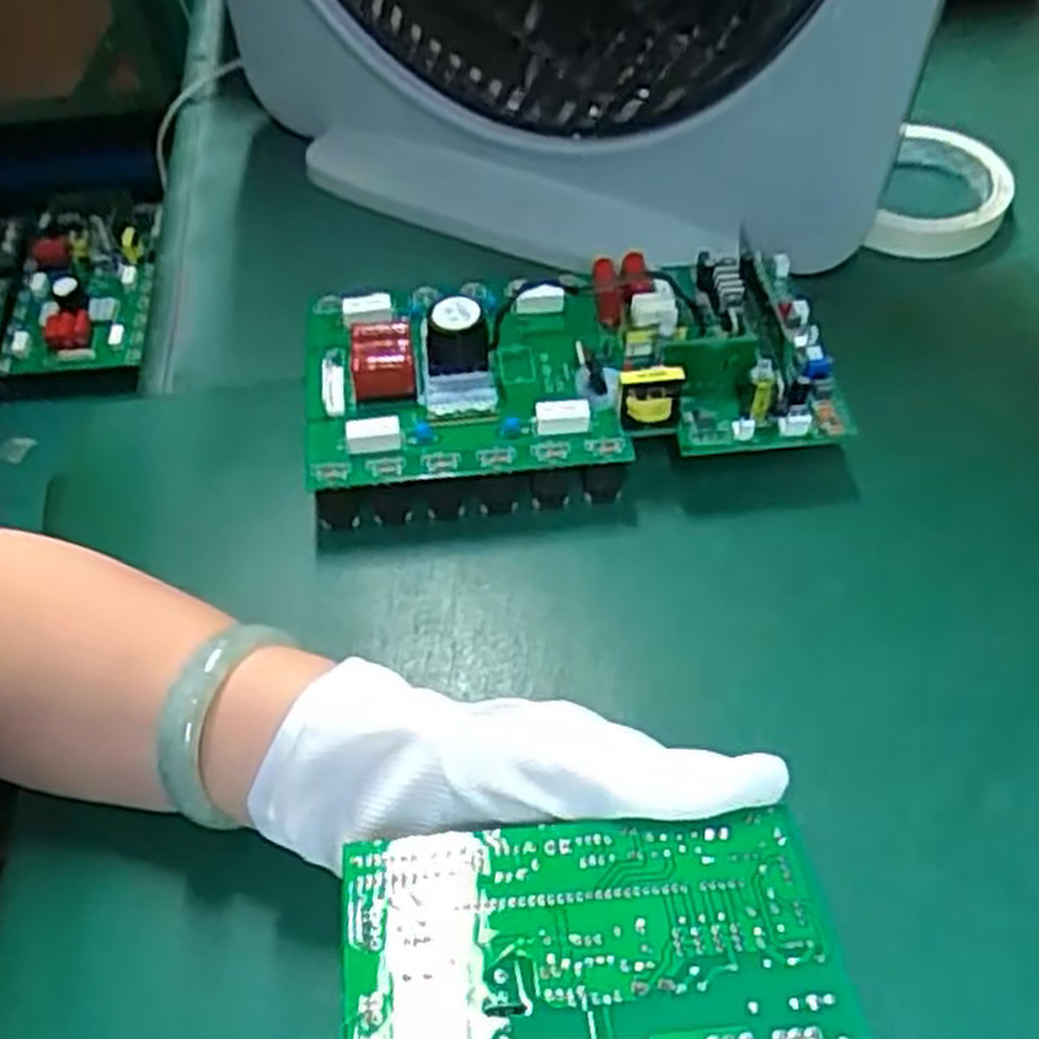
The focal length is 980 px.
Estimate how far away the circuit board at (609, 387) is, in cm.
44.9
